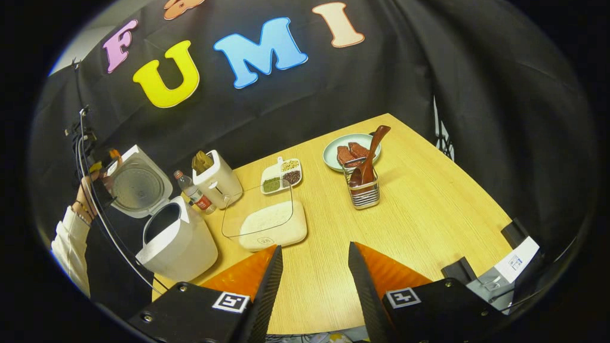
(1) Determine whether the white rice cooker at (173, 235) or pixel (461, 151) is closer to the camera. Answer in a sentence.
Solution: Of the white rice cooker at (173, 235) and pixel (461, 151), the shallower in depth is the white rice cooker at (173, 235).
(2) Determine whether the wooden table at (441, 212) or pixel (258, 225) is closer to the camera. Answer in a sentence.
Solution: Of the wooden table at (441, 212) and pixel (258, 225), the shallower in depth is the wooden table at (441, 212).
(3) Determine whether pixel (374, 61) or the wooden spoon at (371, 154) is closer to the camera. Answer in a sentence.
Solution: Of pixel (374, 61) and the wooden spoon at (371, 154), the shallower in depth is the wooden spoon at (371, 154).
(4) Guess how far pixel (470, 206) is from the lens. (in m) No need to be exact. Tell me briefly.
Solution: The camera sees pixel (470, 206) at a depth of 0.33 m.
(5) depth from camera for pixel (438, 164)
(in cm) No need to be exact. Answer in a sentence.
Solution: From where the picture was taken, pixel (438, 164) is about 46 cm away.
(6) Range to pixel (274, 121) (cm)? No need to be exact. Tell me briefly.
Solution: The z-distance from the camera to pixel (274, 121) is 85 cm.
